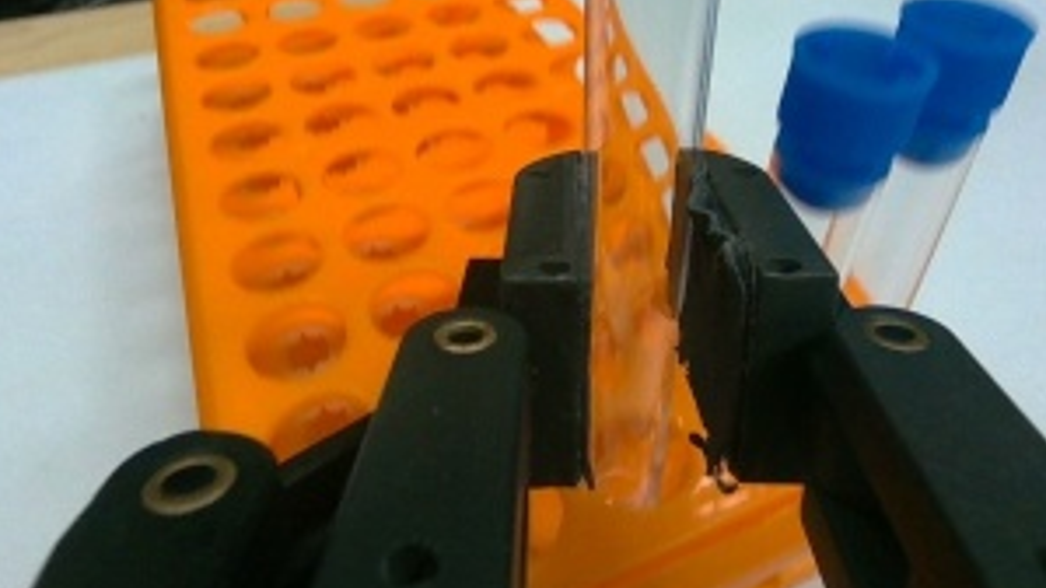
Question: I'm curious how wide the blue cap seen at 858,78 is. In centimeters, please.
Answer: 1.5 centimeters

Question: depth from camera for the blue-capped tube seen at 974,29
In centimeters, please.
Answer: 9.6 centimeters

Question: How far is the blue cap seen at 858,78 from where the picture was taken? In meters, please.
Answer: 0.085 meters

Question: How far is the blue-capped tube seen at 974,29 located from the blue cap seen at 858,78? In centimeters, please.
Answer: 2.3 centimeters

